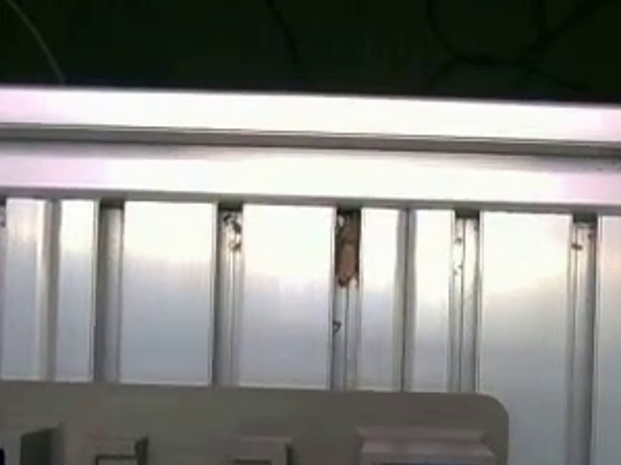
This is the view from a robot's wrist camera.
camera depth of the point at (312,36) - 1.148 metres.
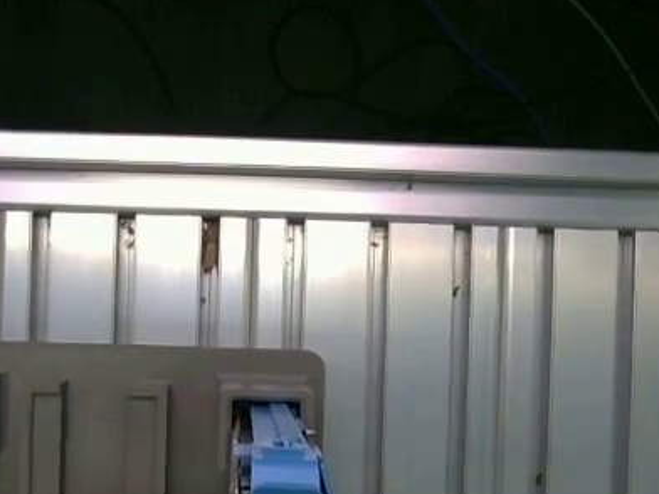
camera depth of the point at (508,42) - 1.228 metres.
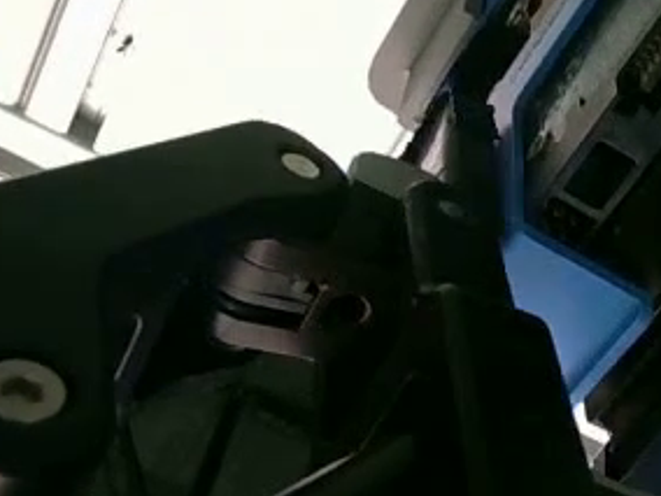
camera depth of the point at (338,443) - 0.099 metres.
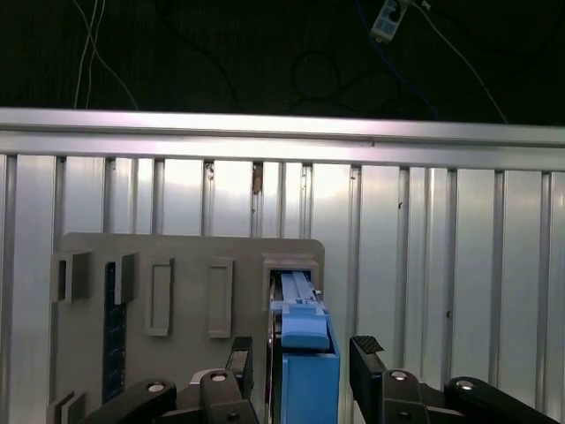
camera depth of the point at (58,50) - 1.107 metres.
